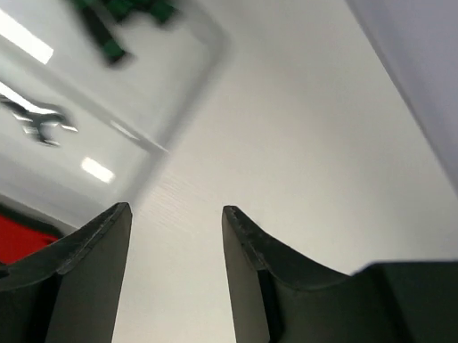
The distance from the fingertips to the silver open-end wrench is 14.9 cm.
